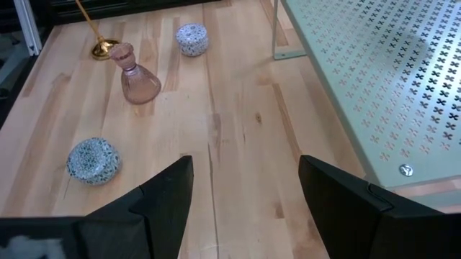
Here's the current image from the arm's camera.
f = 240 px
**How far across, left or right, is the small patterned jar @ column 191, row 34 from the jaws? No need to be exact.**
8 cm left.

**From the fingertips, how far forward (along the gripper axis) is the small patterned jar @ column 191, row 34? No need to be exact.**
38 cm.

